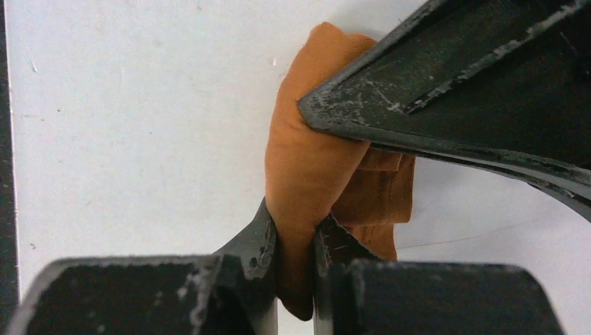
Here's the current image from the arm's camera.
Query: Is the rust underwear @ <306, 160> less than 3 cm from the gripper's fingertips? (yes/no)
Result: no
